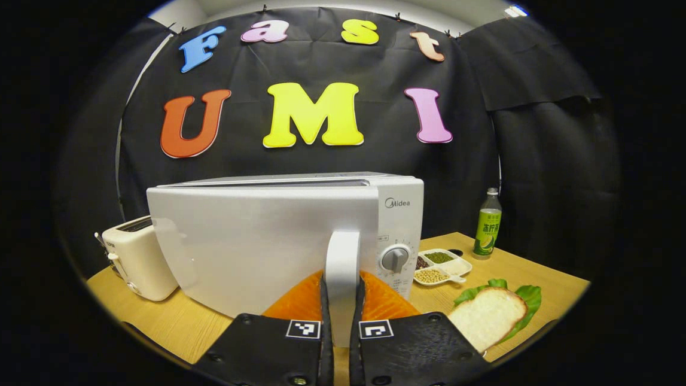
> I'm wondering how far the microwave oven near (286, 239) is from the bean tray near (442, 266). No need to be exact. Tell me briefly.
I'd say 37cm.
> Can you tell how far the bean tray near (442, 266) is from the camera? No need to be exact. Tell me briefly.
The camera is 35cm from the bean tray near (442, 266).
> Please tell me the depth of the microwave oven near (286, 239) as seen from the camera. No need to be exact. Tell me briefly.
The camera is 13cm from the microwave oven near (286, 239).
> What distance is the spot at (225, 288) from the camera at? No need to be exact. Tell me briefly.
About 14cm from the camera.
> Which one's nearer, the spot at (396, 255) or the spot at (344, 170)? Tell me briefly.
Closer: the spot at (396, 255)
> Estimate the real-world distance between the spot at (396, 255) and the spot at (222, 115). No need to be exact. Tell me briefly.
It's about 69cm.
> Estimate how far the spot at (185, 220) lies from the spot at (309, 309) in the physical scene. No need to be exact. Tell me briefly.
14cm
